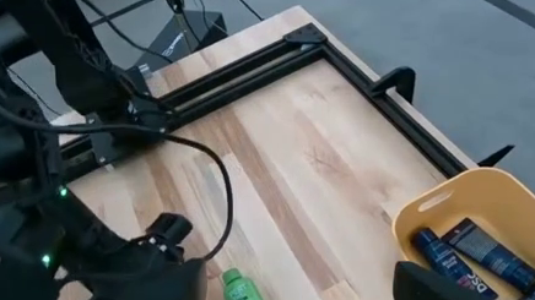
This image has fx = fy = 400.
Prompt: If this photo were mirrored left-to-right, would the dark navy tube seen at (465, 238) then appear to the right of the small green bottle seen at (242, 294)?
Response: no

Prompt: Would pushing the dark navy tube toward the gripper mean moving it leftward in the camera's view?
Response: yes

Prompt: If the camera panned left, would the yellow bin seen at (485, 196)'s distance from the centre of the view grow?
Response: yes

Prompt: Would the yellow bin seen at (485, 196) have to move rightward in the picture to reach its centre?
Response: no

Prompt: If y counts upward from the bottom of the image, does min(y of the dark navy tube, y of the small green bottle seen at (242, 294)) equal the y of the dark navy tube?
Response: no

